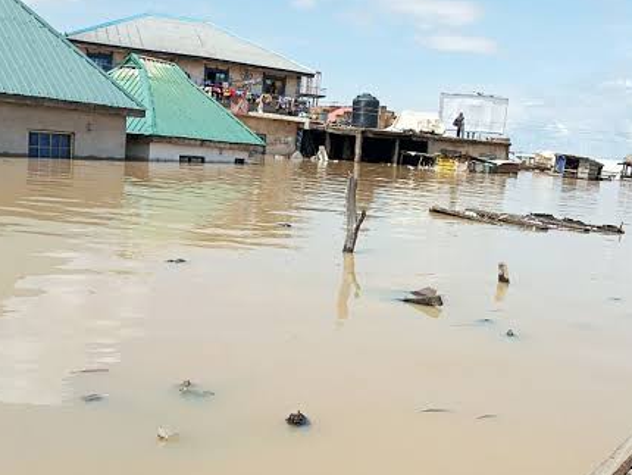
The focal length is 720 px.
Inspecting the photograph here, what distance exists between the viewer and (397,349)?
6457mm

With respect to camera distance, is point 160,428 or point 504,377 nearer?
point 160,428

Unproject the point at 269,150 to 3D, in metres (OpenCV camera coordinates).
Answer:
(-2.62, -4.95, 41.72)

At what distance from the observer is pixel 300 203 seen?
721 inches

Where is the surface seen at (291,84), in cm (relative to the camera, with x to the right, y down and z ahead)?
(-150, -962, 4591)

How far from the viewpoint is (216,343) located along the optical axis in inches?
242

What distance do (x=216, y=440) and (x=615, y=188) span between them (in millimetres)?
42592

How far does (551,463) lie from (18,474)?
3.06m

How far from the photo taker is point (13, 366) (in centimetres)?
528

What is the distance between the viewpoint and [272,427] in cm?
458

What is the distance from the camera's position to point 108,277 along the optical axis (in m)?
8.14

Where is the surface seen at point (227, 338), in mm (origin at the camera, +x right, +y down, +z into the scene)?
(-760, 873, 6276)

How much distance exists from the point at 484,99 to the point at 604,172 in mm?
18494

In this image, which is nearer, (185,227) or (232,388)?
(232,388)

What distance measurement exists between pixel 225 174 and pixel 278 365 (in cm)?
2022

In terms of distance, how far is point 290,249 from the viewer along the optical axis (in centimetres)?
1107

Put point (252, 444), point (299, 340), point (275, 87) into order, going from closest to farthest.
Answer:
point (252, 444)
point (299, 340)
point (275, 87)

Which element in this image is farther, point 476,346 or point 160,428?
point 476,346

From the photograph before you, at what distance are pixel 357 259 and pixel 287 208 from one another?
6506 millimetres

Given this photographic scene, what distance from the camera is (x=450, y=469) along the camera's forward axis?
4.21 meters

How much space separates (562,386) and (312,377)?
207 centimetres

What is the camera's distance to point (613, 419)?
204 inches

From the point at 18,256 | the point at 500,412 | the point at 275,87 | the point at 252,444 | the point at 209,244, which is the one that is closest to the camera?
the point at 252,444
